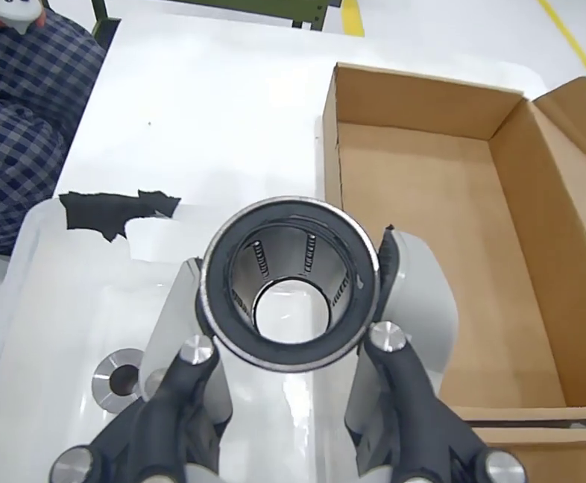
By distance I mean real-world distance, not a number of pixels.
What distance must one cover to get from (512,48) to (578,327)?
207.3cm

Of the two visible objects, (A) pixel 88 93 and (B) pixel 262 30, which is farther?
(A) pixel 88 93

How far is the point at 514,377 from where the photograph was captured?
11.18 inches

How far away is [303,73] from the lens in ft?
1.493

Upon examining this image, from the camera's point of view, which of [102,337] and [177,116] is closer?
[102,337]

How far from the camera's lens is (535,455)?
0.255 metres

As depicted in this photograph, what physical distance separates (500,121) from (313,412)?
0.375 m

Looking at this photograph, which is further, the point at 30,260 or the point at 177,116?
the point at 177,116

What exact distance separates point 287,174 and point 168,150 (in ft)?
0.399

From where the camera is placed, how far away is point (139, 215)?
0.219m

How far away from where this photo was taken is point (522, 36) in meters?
1.912

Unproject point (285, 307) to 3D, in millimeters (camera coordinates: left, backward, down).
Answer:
(9, -297, 56)

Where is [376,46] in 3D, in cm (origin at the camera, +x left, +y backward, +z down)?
(-11.4, -50.2, -27.1)

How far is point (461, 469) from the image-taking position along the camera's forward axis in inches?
2.68

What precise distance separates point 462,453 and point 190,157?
1.160ft

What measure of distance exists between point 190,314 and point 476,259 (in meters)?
0.315

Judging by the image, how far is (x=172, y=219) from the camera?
220 mm

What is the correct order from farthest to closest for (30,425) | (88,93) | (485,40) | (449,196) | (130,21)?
(485,40)
(88,93)
(130,21)
(449,196)
(30,425)

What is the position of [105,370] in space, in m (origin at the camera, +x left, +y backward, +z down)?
(0.114, -0.212, 0.078)

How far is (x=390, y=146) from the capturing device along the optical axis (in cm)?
40.0

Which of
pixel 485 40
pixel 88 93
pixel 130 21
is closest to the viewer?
pixel 130 21

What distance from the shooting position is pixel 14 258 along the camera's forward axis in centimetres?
19.4

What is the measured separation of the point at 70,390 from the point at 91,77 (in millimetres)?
508
